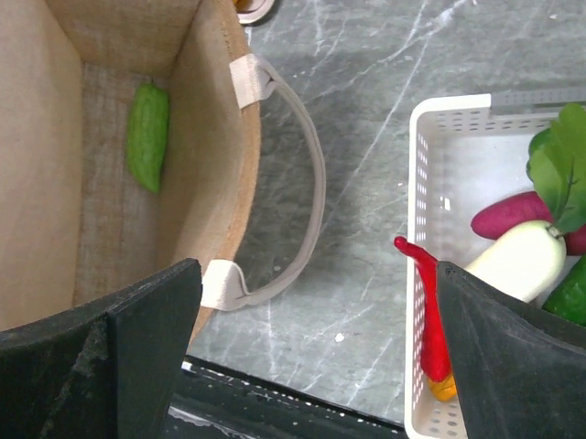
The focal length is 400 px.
Operator: what length is the light green vegetable
a) 191 millimeters
b) 127 millimeters
Robot: b)
Operator: Say the depth of the light green vegetable.
a) 232 millimeters
b) 475 millimeters
Robot: b)
